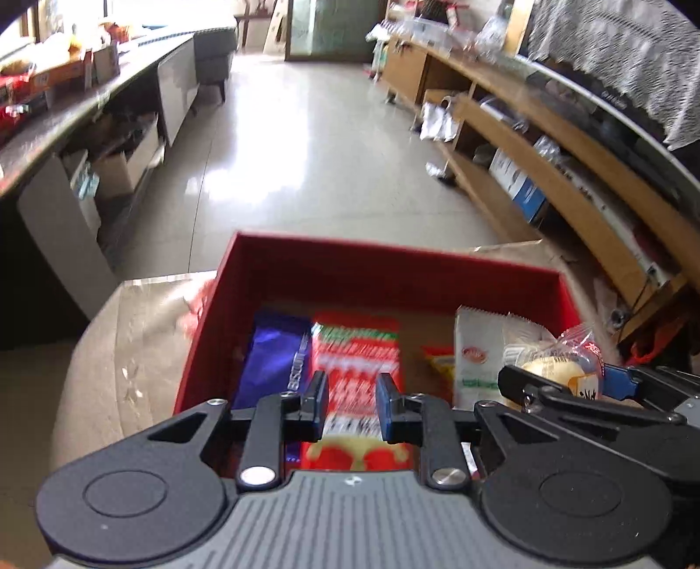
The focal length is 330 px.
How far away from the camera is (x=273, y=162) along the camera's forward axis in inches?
36.12

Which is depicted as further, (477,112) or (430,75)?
(430,75)

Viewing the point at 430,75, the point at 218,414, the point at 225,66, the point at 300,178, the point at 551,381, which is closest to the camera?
the point at 218,414

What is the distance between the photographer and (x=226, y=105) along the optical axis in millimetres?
1224

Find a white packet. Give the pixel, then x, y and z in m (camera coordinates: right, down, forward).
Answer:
[475, 350], at (0.076, 0.029, 0.192)

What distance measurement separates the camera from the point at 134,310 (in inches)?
9.95

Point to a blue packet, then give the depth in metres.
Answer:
[276,355], 0.201 metres

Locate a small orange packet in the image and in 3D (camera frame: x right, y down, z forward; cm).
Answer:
[438, 359], at (6.6, 4.3, 24.3)

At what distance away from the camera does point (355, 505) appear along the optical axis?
5.2 cm

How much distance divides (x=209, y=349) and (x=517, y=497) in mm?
185

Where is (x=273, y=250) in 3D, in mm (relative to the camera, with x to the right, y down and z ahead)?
(-59, -40, 237)

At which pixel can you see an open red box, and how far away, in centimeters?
(394,254), 23.8 centimeters

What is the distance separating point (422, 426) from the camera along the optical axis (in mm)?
87

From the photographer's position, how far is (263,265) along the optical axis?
24.8 cm

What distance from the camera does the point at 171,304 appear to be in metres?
0.262

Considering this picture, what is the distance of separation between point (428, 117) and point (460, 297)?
2.921 feet

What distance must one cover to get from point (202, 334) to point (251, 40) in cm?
340.7

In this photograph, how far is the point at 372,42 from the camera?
1.941 m

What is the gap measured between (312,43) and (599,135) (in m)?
2.260

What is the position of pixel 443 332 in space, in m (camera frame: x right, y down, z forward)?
(0.079, 0.025, 0.275)

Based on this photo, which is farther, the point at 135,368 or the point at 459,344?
the point at 135,368
